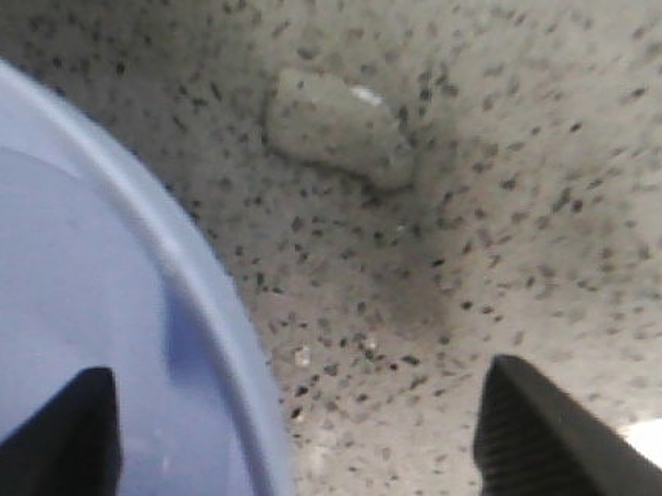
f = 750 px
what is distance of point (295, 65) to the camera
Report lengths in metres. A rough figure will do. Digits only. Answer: 0.15
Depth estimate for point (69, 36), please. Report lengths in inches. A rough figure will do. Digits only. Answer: 6
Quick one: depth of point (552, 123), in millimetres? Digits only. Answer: 144
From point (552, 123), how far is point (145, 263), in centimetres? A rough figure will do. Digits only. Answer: 8
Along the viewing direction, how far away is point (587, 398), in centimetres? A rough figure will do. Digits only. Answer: 15
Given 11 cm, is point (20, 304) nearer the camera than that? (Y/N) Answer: N
